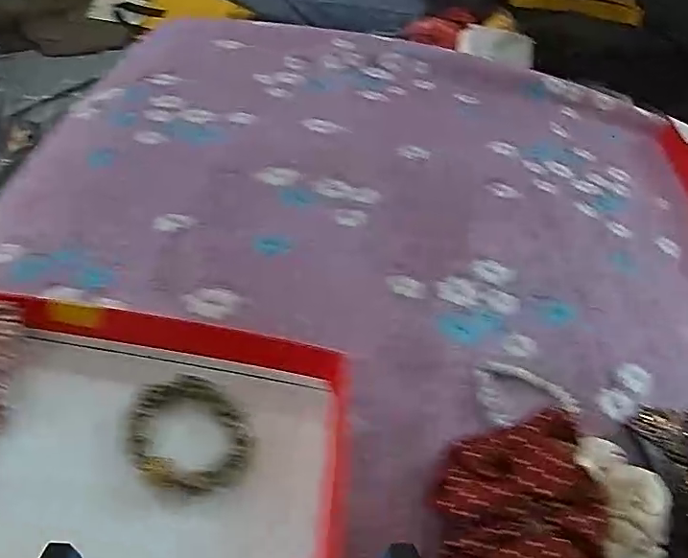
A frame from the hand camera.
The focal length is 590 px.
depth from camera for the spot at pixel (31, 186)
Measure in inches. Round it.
In camera coordinates, the spot at pixel (31, 186) has a depth of 15 inches.
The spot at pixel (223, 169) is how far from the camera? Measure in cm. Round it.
The spot at pixel (223, 169) sits 42 centimetres from the camera.
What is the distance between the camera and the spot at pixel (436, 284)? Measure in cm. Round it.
Measured from the camera, the spot at pixel (436, 284) is 37 centimetres away.
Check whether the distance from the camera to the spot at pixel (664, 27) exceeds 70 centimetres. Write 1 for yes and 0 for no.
1
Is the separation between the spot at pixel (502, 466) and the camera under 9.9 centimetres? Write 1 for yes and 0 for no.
0
